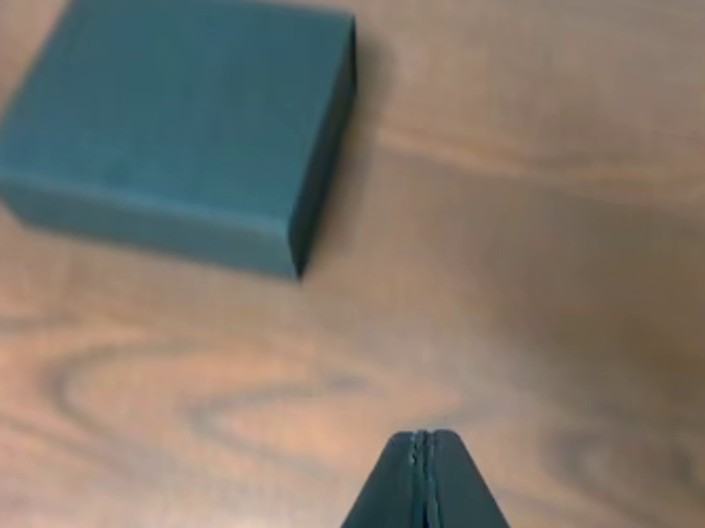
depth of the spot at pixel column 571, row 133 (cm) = 53.5
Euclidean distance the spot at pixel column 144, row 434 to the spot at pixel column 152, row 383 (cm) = 3.2
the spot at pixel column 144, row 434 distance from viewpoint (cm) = 44.6
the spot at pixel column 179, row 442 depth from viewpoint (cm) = 44.3
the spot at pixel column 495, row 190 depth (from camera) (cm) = 51.5
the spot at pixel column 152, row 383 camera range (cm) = 45.9
